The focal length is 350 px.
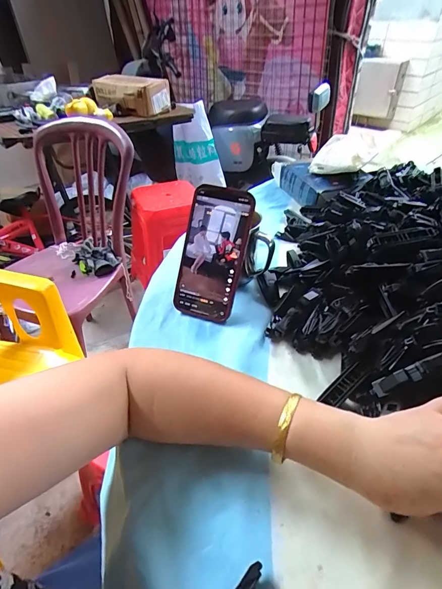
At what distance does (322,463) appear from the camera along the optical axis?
9.71 inches

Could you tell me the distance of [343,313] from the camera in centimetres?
38.8

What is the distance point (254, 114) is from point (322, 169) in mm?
1854

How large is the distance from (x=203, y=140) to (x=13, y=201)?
105.1 cm

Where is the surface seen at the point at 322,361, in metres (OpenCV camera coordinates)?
(0.114, 0.076, 0.395)

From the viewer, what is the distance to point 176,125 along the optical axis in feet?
6.296

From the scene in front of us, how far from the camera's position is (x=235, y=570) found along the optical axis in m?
0.250

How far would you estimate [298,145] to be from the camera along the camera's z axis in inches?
90.87

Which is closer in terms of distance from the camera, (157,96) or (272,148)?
(157,96)

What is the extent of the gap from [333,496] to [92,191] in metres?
2.135

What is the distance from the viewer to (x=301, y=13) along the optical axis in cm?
213.3

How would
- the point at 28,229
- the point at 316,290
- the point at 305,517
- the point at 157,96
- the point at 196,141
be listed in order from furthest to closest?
the point at 196,141 > the point at 28,229 > the point at 157,96 > the point at 316,290 > the point at 305,517

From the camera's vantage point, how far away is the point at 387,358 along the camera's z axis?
33.4 cm

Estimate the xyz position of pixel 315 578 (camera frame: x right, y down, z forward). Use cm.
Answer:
(6.6, 19.8, 24.5)

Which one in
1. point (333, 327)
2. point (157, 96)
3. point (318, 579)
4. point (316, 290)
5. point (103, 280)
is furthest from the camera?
point (157, 96)

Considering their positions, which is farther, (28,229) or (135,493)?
(28,229)

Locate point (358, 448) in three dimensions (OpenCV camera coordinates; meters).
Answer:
(0.094, 0.105, 0.240)

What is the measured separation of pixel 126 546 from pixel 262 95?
2.877m

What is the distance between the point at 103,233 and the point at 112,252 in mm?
840

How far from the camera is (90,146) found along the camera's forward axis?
1.311 meters

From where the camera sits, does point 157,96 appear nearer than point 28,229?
Yes

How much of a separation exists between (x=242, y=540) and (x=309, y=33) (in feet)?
8.830

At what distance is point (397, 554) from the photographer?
254mm
